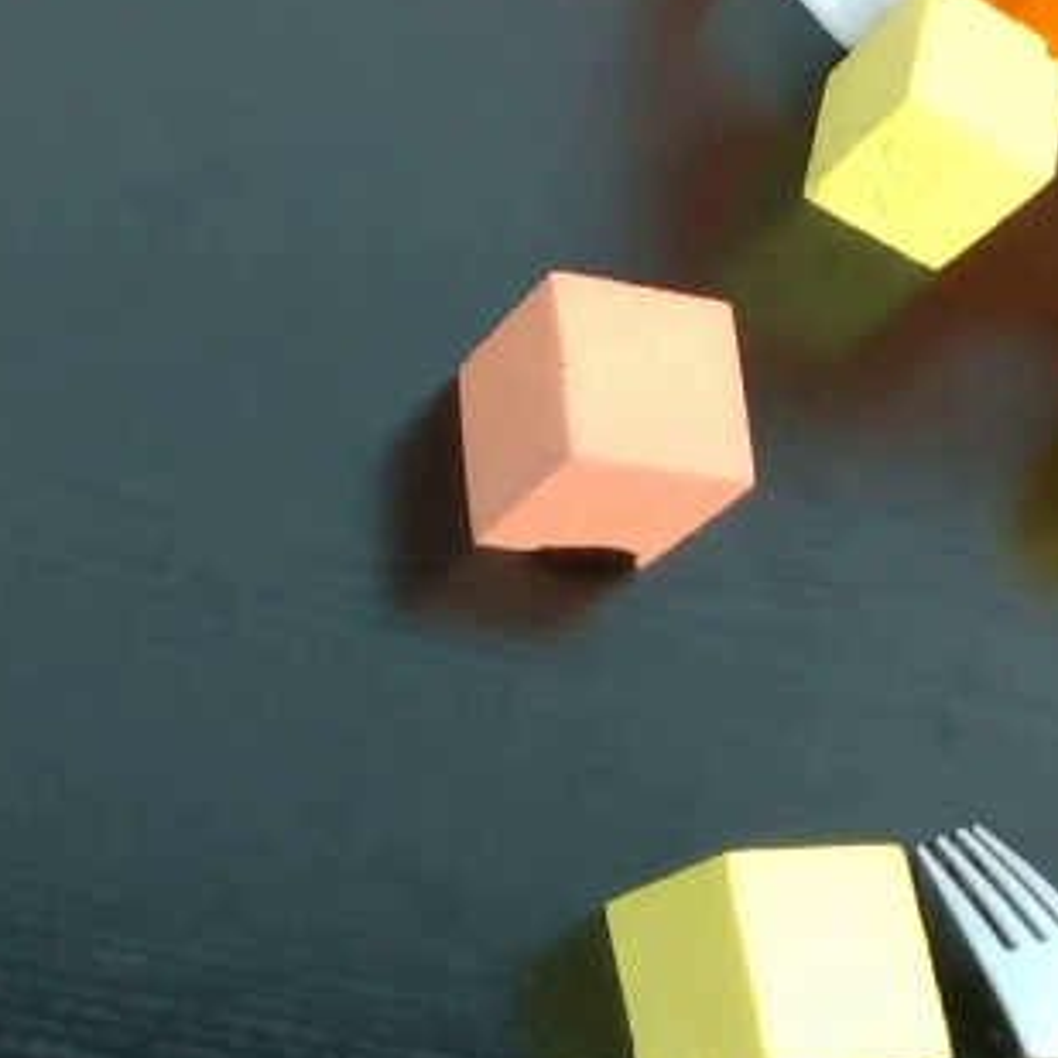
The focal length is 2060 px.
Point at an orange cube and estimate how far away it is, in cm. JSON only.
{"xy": [600, 398], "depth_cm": 34.6}
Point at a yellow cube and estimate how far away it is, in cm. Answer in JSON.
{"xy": [936, 142], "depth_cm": 41.5}
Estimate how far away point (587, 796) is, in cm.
36.3
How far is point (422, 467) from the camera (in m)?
0.374
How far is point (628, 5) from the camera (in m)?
0.439
